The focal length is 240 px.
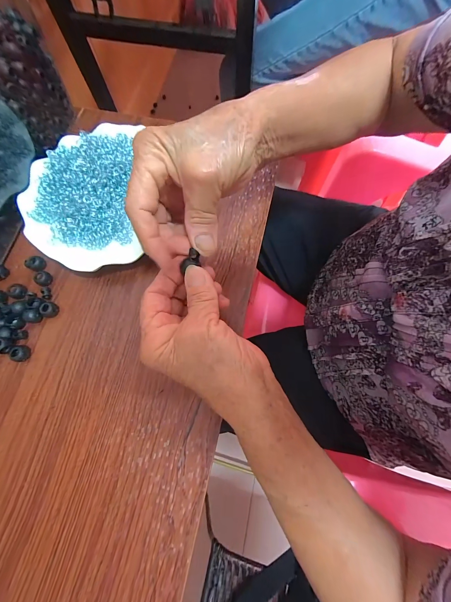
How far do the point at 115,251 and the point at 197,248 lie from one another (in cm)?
12.9

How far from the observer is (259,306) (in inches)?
19.55

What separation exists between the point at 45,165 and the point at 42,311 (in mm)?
173

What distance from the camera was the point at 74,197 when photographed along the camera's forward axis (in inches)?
10.27

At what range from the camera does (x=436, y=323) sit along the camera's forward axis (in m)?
0.184

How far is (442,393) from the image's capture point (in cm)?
17.2

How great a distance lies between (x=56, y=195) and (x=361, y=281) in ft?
1.139

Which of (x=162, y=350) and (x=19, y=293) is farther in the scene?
(x=19, y=293)

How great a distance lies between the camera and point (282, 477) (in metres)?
0.154

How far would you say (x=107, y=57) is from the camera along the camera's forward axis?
87.5cm

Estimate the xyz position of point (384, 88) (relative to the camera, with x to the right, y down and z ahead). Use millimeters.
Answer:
(142, -189, 218)

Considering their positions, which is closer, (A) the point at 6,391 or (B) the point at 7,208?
(A) the point at 6,391

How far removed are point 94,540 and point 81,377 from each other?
0.132 metres

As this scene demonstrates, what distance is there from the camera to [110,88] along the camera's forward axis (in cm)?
98.8

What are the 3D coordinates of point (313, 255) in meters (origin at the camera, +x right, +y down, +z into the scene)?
(0.146, -0.076, 0.406)

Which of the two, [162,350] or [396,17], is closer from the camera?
[162,350]

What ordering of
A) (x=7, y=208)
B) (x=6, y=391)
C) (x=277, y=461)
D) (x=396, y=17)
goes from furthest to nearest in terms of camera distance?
1. (x=396, y=17)
2. (x=7, y=208)
3. (x=6, y=391)
4. (x=277, y=461)

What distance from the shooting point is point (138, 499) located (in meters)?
0.209

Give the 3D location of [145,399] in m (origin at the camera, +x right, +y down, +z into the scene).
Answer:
(-0.076, 0.093, 0.232)

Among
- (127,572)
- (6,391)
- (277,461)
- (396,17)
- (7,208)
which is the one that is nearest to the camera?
(277,461)

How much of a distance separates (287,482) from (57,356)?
235 mm

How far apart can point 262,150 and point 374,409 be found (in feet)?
0.906

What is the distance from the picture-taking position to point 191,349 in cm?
14.8
